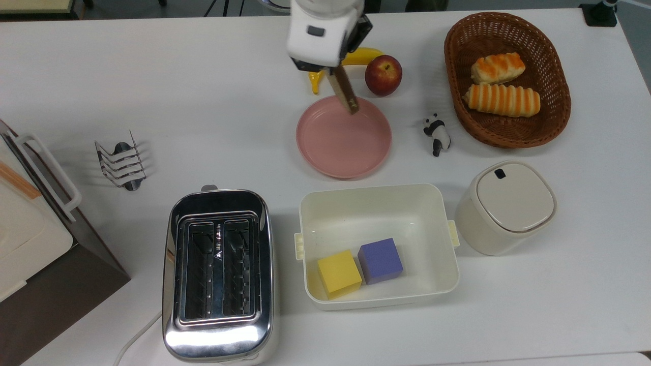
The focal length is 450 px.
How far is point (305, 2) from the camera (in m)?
0.510
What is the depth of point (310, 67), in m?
0.682
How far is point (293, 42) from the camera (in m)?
0.538
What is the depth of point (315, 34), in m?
0.533
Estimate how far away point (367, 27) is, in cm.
66.3
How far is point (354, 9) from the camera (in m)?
0.530
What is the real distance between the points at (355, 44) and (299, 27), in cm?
17.8
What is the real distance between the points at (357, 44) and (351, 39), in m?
0.085
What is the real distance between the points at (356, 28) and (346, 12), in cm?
8.9
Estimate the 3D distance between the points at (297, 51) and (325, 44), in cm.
3.4
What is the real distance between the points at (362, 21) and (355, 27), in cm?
7.5
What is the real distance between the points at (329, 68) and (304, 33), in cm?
19.2
